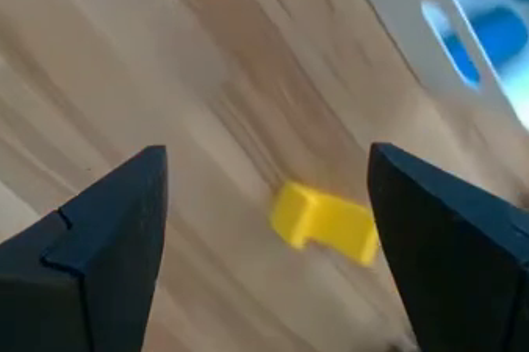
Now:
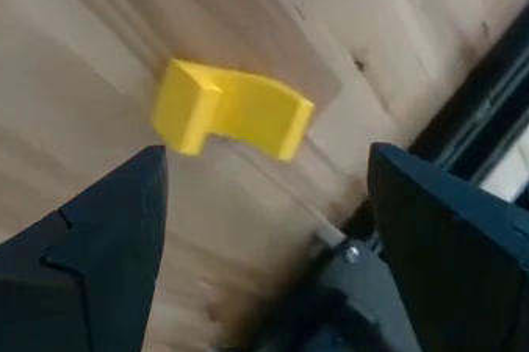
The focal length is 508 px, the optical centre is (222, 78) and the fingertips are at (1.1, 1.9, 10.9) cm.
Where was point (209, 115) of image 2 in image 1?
[310, 222]
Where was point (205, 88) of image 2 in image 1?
[308, 200]
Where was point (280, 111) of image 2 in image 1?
[360, 226]
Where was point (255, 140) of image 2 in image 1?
[343, 246]
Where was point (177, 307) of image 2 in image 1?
out of view
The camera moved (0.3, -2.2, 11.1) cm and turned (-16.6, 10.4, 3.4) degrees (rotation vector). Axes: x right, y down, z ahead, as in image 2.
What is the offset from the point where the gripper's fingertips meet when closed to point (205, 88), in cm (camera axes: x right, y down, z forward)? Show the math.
Same point in image 1: (308, 200)
Lens distortion: small
Without the rotation = (308, 200) rotated by (16.6, -10.4, -3.4) degrees = (216, 47)
Shift in y = 47 - 88 = -41 px
Pixels from centre = 47 - 78 = -31 px
Depth = (focal length · move down - pixels from centre · move ahead) / shift = (508 · (-2.2) - (-31) · 11.1) / (-41) = (-1117.6 - (-344.1)) / (-41) = -773.5 / (-41) = 18.9 cm
Right of the camera = (x - centre x) · depth / focal length = (205 - 222) · 18.9 / 508 = -0.6 cm
Down from the camera = (y - centre y) · depth / focal length = (88 - 78) · 18.9 / 508 = 0.4 cm
Offset = (right, down, depth) - fingertips = (-0.6, 0.4, 18.9) - (1.1, 1.9, 10.9) = (-1.7, -1.5, 8.0) cm
Would closing now pinch that exact spot? no
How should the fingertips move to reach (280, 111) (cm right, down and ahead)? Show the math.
Same point in image 1: (360, 226)
Lens distortion: small
Without the rotation = (360, 226) rotated by (16.6, -10.4, -3.4) degrees = (264, 67)
Shift in y = 67 - 111 = -44 px
Pixels from centre = 67 - 78 = -11 px
Depth = (focal length · move down - pixels from centre · move ahead) / shift = (508 · (-2.2) - (-11) · 11.1) / (-44) = (-1117.6 - (-122.1)) / (-44) = -995.5 / (-44) = 22.6 cm
Right of the camera = (x - centre x) · depth / focal length = (280 - 222) · 22.6 / 508 = 2.6 cm
Down from the camera = (y - centre y) · depth / focal length = (111 - 78) · 22.6 / 508 = 1.5 cm
Offset = (right, down, depth) - fingertips = (2.6, 1.5, 22.6) - (1.1, 1.9, 10.9) = (1.5, -0.4, 11.7) cm
Would closing now pinch that exact spot? no
